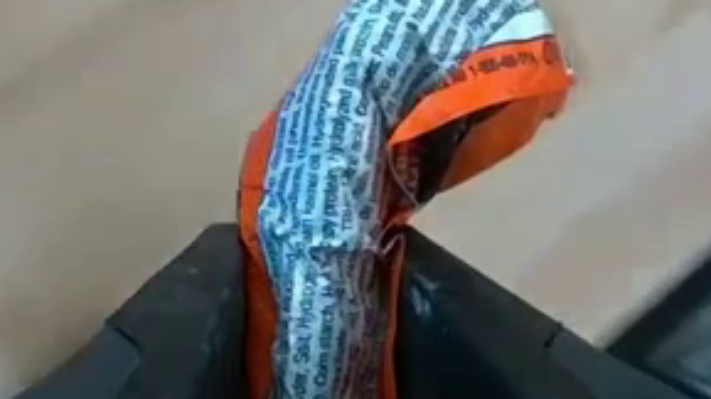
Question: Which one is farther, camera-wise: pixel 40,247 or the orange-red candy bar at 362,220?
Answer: pixel 40,247

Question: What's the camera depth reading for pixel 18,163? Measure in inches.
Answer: 10.0

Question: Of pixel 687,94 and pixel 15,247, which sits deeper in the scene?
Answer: pixel 687,94

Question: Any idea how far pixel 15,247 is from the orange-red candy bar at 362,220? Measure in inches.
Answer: 8.0

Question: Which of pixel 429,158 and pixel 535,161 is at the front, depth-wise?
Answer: pixel 429,158

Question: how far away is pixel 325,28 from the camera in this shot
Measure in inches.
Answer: 11.5

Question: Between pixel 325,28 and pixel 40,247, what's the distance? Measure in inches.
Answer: 5.1

